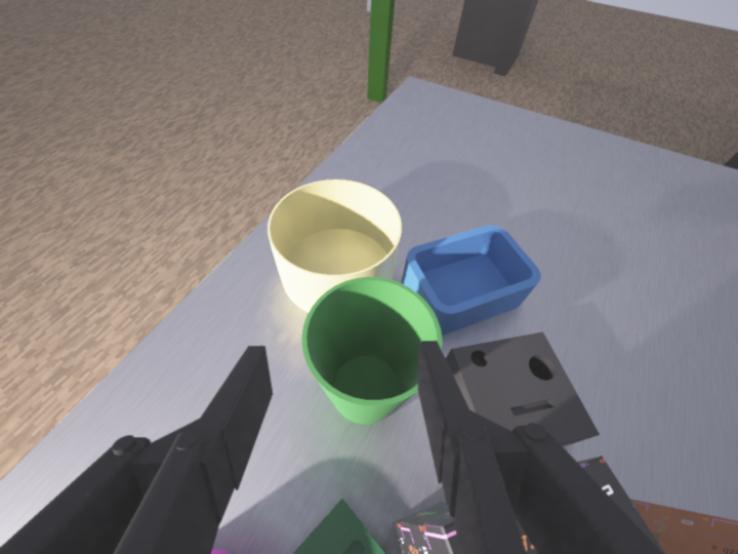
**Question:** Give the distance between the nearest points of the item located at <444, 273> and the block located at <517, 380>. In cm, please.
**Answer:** 2.9 centimeters

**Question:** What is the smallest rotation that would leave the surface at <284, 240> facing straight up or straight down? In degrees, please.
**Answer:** 89°

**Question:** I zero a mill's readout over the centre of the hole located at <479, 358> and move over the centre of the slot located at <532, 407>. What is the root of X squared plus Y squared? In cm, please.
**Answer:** 5.0 centimeters

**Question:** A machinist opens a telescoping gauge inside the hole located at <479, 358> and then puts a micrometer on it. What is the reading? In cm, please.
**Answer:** 1.4 centimeters

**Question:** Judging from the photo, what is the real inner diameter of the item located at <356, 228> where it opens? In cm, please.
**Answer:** 11.7 centimeters

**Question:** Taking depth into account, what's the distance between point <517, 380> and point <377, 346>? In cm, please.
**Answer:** 11.3 centimeters

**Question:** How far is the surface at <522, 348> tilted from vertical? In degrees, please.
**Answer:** 90°

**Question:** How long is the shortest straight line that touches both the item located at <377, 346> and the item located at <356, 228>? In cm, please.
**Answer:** 3.0 centimeters

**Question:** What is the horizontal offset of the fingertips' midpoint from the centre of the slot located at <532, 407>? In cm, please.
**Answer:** 13.9 centimeters

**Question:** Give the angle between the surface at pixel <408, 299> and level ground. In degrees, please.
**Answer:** 82°

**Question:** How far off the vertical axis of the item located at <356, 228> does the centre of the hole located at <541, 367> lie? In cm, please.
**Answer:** 20.8 centimeters

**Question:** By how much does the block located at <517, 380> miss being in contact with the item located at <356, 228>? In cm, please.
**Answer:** 8.5 centimeters

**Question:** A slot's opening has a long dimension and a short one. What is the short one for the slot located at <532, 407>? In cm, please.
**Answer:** 0.6 centimeters

